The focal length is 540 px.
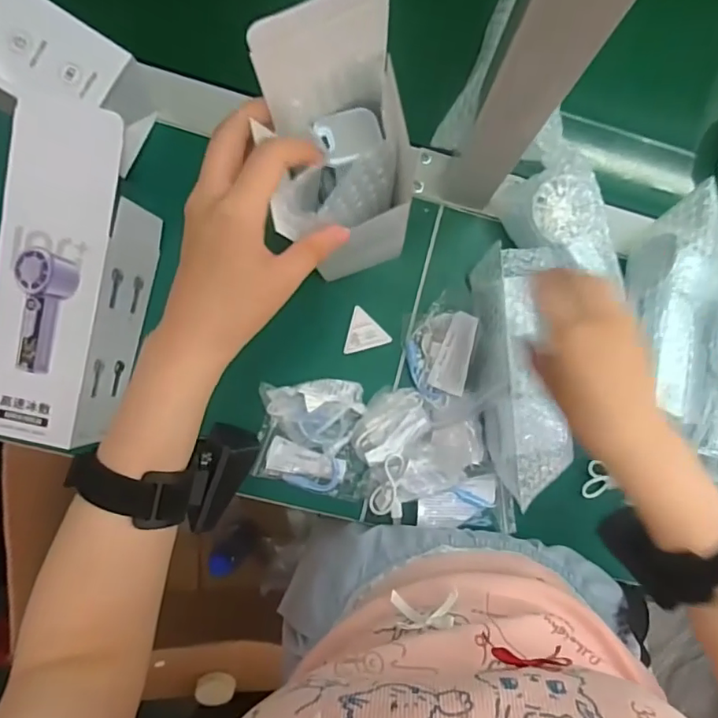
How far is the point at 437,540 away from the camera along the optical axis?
416 millimetres

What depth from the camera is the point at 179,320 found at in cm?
30.1

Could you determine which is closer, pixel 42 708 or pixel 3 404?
pixel 42 708

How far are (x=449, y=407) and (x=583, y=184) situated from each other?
8.29 inches

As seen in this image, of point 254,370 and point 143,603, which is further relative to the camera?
point 254,370

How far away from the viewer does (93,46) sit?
430 mm

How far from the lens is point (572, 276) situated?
33.5 centimetres

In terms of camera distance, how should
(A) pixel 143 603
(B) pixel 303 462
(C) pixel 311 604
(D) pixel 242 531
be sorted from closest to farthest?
(A) pixel 143 603, (C) pixel 311 604, (B) pixel 303 462, (D) pixel 242 531

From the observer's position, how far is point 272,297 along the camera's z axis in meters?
0.308

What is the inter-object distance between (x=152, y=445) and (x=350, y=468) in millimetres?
216

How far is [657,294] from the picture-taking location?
417 mm

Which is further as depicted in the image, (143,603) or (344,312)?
(344,312)

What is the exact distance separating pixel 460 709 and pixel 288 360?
0.348m

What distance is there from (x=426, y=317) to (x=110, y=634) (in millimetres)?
332

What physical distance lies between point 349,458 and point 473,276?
19.5cm

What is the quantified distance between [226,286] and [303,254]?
0.047 m

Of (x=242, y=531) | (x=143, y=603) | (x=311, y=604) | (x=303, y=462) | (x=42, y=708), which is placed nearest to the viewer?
(x=42, y=708)

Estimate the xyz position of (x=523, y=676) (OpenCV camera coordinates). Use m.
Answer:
(0.068, 0.131, 0.205)

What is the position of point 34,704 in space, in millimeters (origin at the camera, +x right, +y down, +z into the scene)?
(-154, 165, 259)

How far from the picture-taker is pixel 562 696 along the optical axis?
0.194m

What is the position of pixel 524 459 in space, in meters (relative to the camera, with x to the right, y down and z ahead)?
(0.135, 0.081, 0.421)

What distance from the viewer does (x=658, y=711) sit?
0.189 metres

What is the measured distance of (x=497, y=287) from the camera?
0.432m
